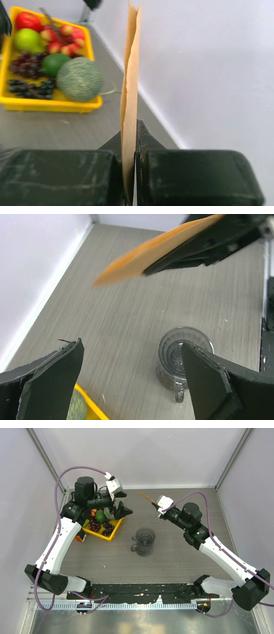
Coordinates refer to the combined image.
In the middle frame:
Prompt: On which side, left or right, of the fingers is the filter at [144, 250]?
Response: Relative to my fingers, the filter at [144, 250] is on my right.

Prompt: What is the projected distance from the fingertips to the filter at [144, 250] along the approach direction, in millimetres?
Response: Along where the gripper points, the separation between its tips and the filter at [144, 250] is 93 millimetres.

